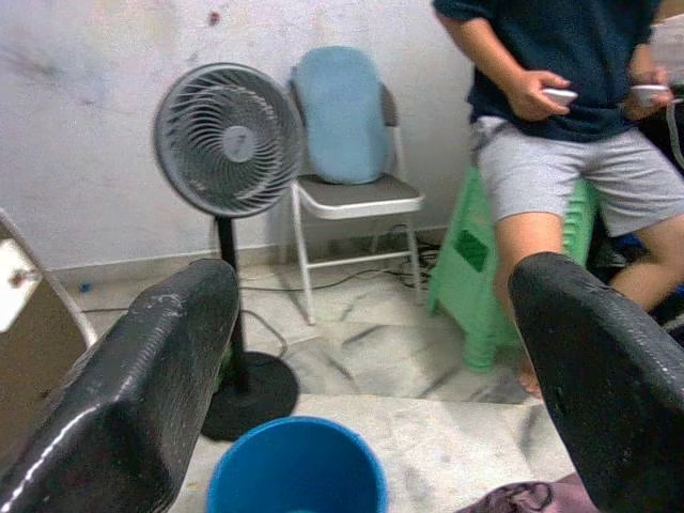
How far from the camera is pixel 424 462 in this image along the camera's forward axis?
959mm

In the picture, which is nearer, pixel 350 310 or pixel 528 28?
pixel 528 28

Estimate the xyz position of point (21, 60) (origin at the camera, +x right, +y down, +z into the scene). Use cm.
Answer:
(-85.9, -52.4, 116.5)

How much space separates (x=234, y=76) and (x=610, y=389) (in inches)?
29.82

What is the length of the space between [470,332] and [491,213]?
39.7cm

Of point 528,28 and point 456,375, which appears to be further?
point 456,375

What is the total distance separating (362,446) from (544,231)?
530 millimetres

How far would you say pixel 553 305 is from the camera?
82mm

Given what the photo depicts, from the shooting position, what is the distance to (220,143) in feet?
2.380

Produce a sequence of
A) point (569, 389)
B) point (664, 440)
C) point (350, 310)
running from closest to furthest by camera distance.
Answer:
point (664, 440), point (569, 389), point (350, 310)

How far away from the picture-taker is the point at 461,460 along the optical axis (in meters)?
0.969

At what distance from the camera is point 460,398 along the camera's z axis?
1.121 m

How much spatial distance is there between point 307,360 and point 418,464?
0.403m

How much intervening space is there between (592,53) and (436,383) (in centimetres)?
85.5

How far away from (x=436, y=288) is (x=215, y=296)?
132.3cm

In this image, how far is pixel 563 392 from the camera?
81mm

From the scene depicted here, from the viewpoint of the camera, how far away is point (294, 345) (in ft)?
4.123

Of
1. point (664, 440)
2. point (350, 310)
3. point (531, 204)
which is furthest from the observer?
point (350, 310)

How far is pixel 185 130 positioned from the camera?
692 mm

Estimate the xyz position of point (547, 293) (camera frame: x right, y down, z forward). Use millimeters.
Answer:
(39, 7, 84)

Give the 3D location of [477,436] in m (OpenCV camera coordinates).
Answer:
(0.313, 0.424, 1.023)

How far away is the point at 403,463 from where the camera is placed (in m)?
0.956

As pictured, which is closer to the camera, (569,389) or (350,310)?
(569,389)
